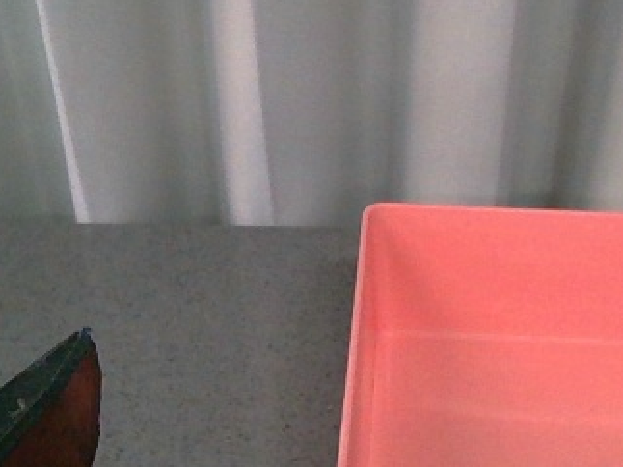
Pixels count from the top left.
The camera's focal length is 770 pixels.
(1) how much the gripper must go left-right, up-down and front-back for touching the bin @ (556, 427)? [inches] Positive means right and down and forward.
Solution: (4.8, 11.7, 10.2)
